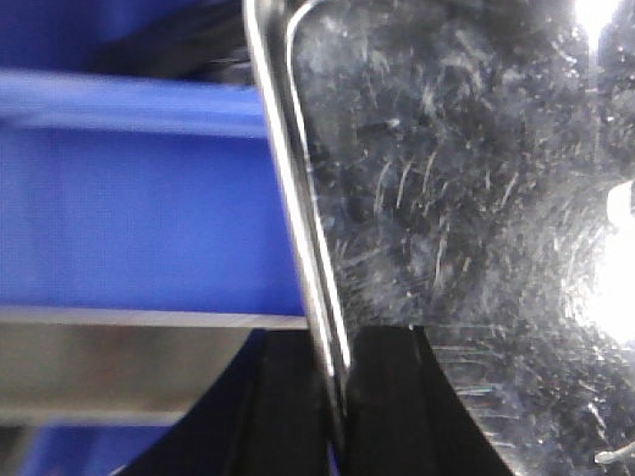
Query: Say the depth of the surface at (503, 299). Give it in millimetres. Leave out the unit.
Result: 153
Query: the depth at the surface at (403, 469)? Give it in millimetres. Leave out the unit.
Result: 73
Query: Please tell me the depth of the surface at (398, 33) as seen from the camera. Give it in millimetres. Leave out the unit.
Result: 153
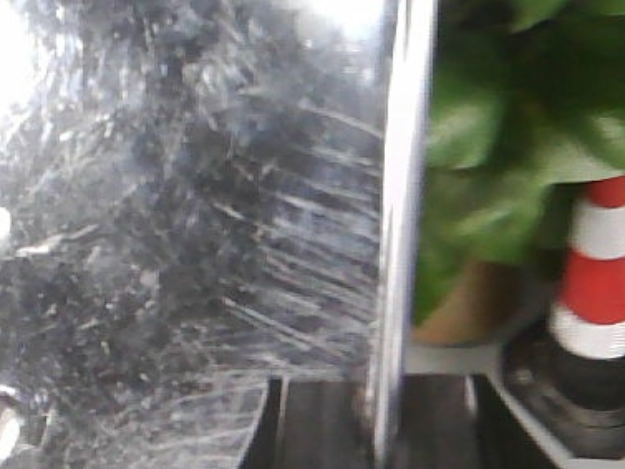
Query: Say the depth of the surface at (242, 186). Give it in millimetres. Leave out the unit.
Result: 158
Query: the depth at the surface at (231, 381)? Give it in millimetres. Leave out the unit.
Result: 164
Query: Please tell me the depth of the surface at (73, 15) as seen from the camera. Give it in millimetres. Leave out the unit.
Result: 162
